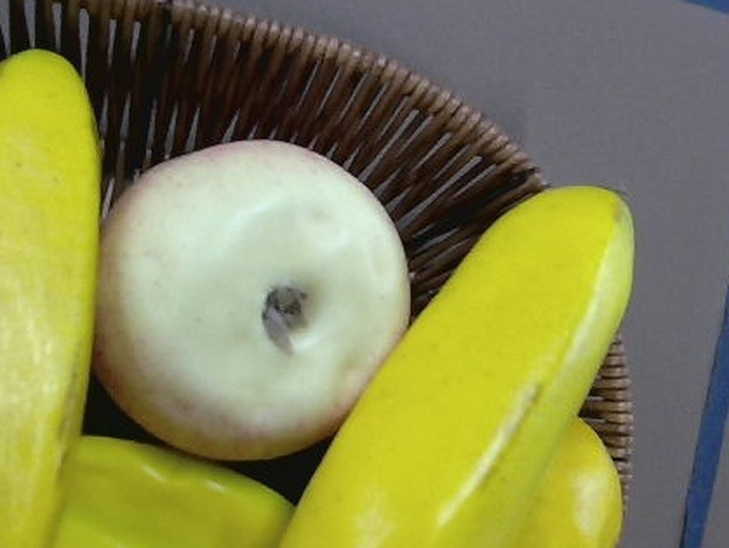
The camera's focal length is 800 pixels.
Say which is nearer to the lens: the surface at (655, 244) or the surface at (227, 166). surface at (227, 166)
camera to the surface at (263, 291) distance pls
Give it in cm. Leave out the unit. 17.5
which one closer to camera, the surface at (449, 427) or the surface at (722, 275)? surface at (449, 427)
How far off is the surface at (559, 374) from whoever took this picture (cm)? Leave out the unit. 16.6
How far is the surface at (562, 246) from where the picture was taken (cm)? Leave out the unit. 18.0
